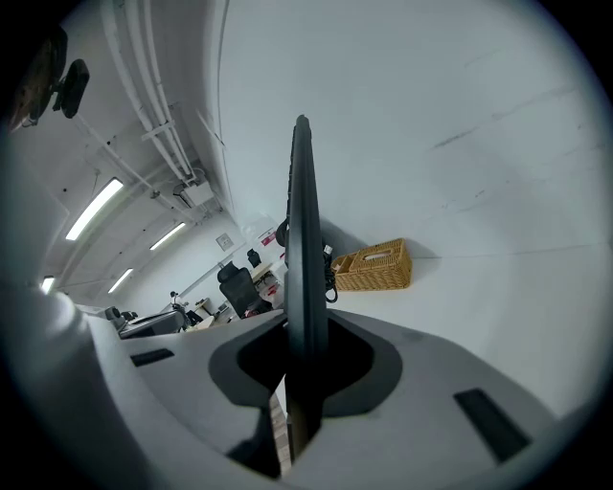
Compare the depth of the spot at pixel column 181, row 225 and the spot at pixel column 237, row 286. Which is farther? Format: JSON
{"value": "spot at pixel column 181, row 225"}
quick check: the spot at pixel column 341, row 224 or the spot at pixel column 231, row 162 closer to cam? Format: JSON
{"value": "spot at pixel column 341, row 224"}
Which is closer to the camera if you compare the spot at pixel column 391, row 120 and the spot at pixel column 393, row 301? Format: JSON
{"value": "spot at pixel column 391, row 120"}
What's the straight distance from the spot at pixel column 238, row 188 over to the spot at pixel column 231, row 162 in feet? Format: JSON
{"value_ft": 1.6}
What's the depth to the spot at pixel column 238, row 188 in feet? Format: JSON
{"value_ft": 5.9}
